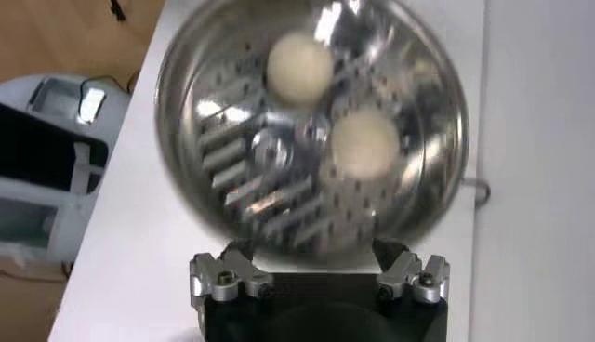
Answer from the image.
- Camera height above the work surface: 0.476 m
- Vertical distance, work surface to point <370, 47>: 0.150 m
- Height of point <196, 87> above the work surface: 0.156 m
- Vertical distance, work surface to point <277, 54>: 0.177 m
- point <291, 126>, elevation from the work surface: 0.144 m
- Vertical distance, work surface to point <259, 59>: 0.148 m
